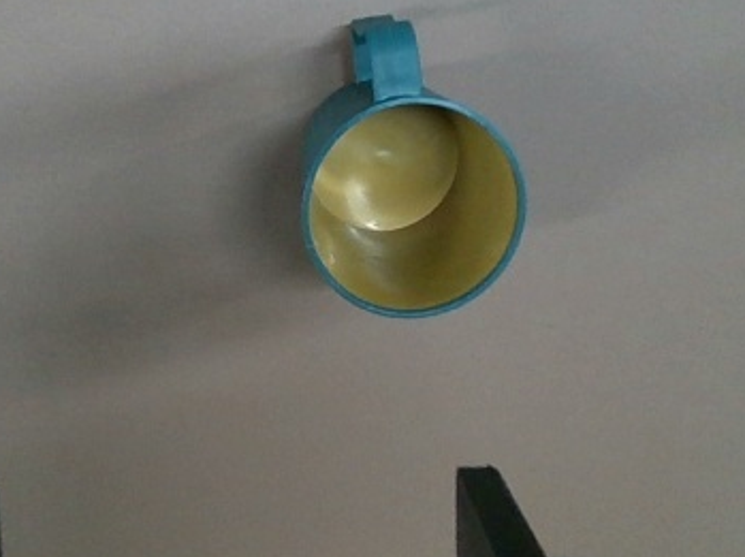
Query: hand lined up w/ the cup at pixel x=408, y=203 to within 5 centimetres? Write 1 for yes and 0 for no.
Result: 0
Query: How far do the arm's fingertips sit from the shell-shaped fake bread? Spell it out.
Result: not in the image
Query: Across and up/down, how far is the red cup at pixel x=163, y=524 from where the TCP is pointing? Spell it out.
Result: not in this picture
